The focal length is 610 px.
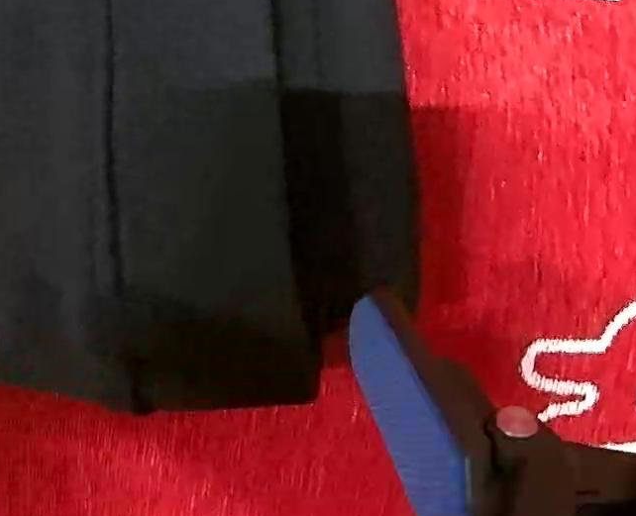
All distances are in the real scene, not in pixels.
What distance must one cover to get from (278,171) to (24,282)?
0.239 feet

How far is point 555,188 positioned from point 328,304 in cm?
8.8

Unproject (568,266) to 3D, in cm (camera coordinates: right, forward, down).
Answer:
(8.6, 19.7, 0.6)

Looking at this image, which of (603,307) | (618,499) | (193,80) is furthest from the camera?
(603,307)

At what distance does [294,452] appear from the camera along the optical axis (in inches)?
8.16

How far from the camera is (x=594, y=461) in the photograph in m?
0.085

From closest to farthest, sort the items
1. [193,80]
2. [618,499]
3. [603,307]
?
[618,499], [193,80], [603,307]

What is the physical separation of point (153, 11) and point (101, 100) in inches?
1.04

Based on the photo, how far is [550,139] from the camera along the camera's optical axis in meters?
0.196

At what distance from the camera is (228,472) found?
0.210 meters

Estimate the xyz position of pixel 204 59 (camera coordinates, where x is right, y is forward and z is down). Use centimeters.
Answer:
(-2.7, 13.9, -4.7)

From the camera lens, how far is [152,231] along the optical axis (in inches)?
5.52

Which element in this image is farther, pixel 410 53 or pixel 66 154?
pixel 410 53

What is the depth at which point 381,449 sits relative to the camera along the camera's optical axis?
0.671 feet

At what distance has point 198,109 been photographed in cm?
14.0

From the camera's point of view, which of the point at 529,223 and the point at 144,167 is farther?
the point at 529,223

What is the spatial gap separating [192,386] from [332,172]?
2.65 inches

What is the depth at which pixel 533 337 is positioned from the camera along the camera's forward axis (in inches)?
7.84

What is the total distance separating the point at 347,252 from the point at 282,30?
0.206ft

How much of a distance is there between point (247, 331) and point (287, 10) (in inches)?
3.35

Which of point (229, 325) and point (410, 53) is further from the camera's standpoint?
point (410, 53)

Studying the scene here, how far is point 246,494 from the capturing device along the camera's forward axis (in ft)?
0.689

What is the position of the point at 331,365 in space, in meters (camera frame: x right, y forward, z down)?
(0.005, 0.204, 0.036)
